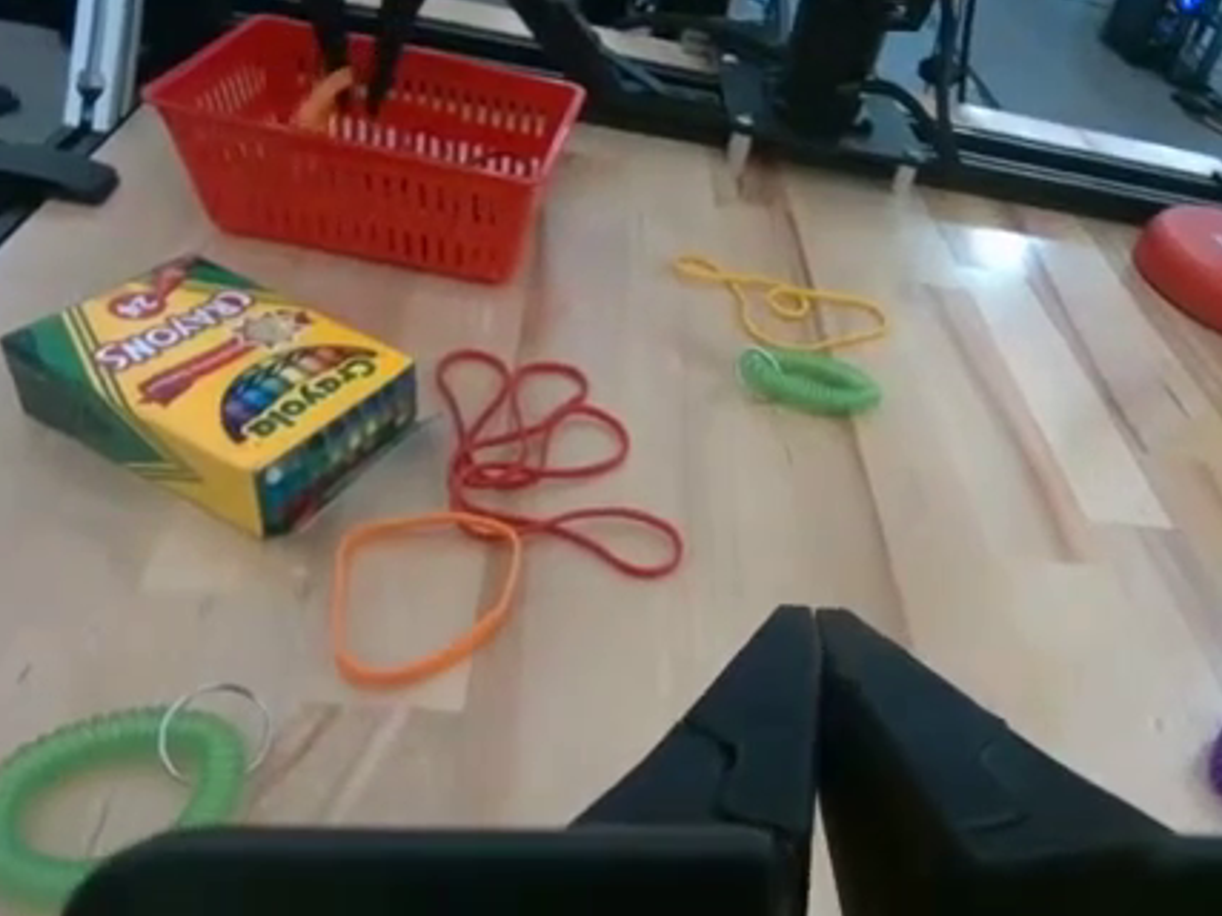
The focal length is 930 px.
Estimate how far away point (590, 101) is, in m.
0.550
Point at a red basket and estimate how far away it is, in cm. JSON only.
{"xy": [407, 190], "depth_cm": 36.9}
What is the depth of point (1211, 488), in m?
0.415
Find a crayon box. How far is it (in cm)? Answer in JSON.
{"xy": [221, 390], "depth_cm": 27.8}
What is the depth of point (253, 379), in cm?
28.5
